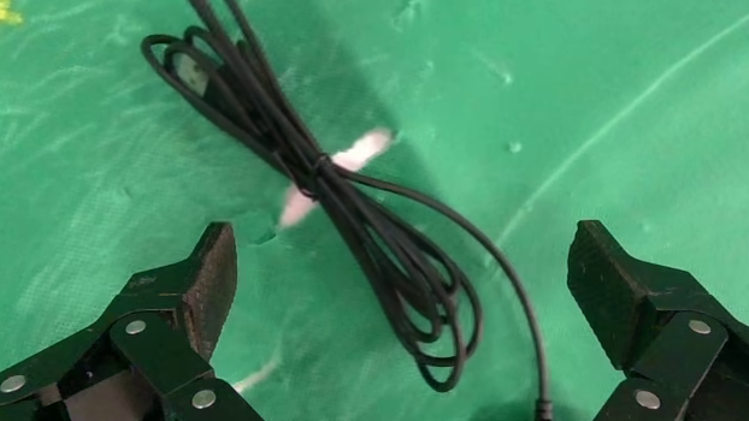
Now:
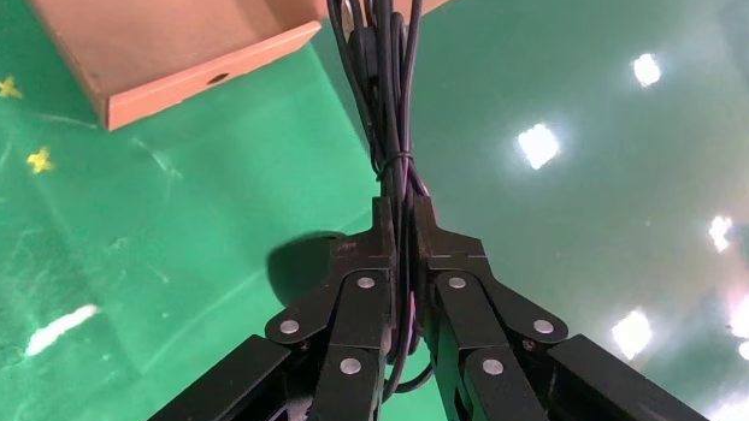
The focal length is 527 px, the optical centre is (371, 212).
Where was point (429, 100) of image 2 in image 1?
out of view
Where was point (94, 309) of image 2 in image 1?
[386, 138]
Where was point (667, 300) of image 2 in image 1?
out of view
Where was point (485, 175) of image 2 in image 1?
out of view
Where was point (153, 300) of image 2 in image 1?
[489, 118]
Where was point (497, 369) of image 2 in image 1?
on the gripper
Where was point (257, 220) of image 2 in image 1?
out of view
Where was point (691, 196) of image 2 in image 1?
out of view
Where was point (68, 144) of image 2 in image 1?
out of view
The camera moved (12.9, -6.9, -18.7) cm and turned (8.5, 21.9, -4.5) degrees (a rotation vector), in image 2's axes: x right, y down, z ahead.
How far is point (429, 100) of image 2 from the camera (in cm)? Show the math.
Same point in image 1: out of view, so can't triangulate
Depth by eye ≈ 57.3 cm
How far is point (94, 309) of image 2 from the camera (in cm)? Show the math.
Same point in image 1: (386, 138)
Lens distortion: small
Without the rotation = (386, 138) rotated by (-8.5, -21.9, 4.5) degrees = (180, 209)
Parallax in y = 209 - 309 = -100 px
Pixels from centre = 209 - 212 = -3 px
Depth = (focal length · move down - pixels from centre · move ahead) / parallax = (527 · (-6.9) - (-3) · (-18.7)) / (-100) = (-3636.3 - 56.1) / (-100) = -3692.4 / (-100) = 36.9 cm
